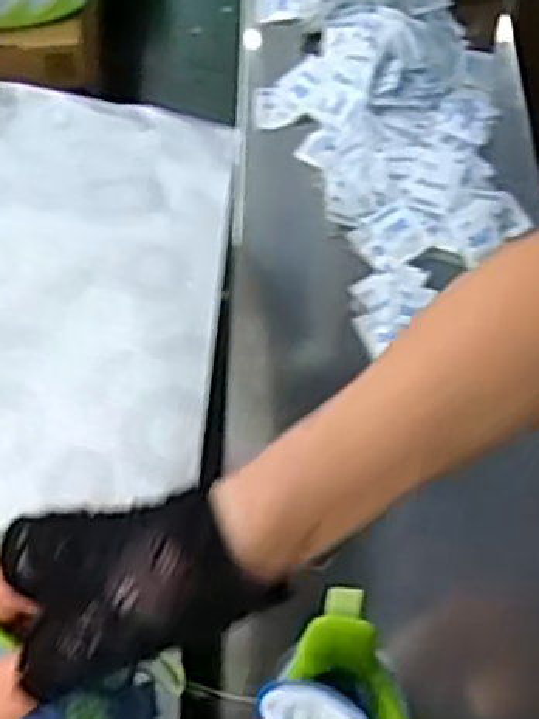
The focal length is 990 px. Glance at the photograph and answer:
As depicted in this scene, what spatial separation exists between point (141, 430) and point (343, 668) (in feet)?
0.484

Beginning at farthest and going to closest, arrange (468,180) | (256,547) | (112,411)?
1. (468,180)
2. (112,411)
3. (256,547)

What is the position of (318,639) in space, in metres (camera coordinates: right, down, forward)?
(0.023, 0.128, 0.456)

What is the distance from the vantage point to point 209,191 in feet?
1.841

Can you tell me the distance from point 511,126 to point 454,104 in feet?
0.167

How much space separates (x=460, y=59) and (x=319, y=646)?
21.98 inches

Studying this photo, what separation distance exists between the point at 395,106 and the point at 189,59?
0.227m

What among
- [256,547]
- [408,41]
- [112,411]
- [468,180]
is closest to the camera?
[256,547]

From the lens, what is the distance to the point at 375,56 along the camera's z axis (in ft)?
2.611

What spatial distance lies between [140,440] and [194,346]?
54mm

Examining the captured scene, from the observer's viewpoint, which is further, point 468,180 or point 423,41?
point 423,41

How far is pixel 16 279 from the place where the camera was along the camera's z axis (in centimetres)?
52.0

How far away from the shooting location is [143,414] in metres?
0.488

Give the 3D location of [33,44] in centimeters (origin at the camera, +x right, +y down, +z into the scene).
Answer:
(-17.5, -23.5, 74.8)

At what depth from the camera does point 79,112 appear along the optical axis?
2.025ft

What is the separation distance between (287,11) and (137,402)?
53.0 cm

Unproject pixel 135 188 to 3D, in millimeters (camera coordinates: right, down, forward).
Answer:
(-75, -96, 563)

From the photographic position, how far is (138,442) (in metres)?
0.484

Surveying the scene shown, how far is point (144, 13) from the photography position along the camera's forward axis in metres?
0.963

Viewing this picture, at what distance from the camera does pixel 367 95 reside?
2.600 feet

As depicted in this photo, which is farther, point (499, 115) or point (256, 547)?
point (499, 115)

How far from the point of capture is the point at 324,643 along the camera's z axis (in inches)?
17.95

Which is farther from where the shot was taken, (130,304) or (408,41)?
(408,41)
